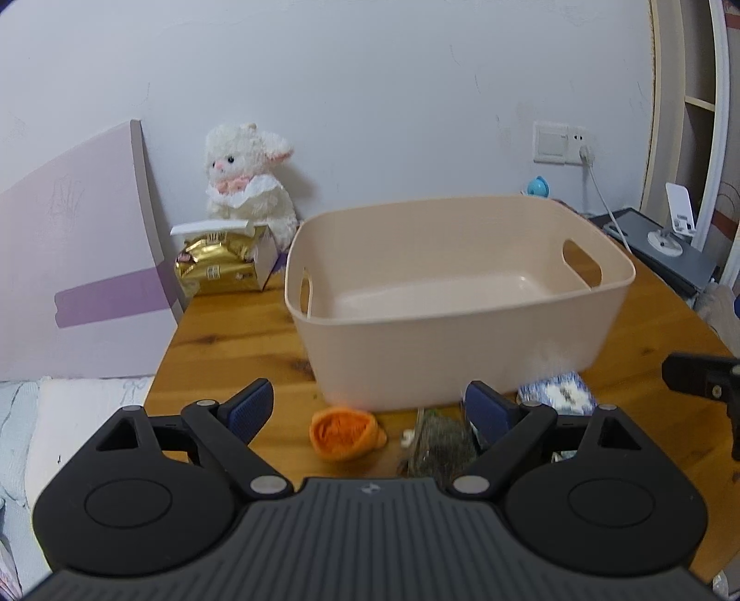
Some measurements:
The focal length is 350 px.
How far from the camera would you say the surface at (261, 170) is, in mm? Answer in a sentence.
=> The surface at (261, 170) is at a depth of 504 millimeters.
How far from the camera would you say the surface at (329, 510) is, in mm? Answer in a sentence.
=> The surface at (329, 510) is at a depth of 53 millimeters.
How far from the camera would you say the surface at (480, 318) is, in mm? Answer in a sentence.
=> The surface at (480, 318) is at a depth of 211 millimeters.
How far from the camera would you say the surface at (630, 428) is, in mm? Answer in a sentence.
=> The surface at (630, 428) is at a depth of 72 millimeters.
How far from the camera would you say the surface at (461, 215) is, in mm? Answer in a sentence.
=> The surface at (461, 215) is at a depth of 382 millimeters.
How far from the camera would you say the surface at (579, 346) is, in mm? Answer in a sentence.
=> The surface at (579, 346) is at a depth of 251 millimeters.
